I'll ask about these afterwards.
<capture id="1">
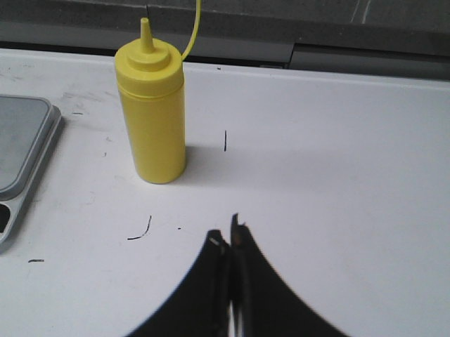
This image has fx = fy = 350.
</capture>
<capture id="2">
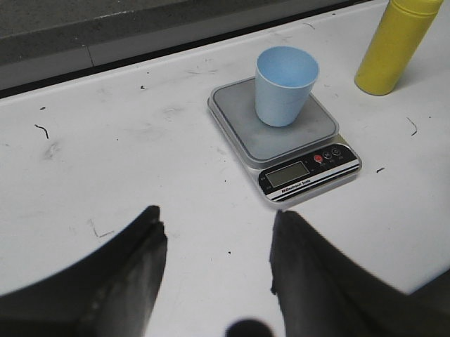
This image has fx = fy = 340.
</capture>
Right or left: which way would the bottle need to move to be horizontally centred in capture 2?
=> left
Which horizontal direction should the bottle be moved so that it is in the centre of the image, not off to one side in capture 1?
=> right
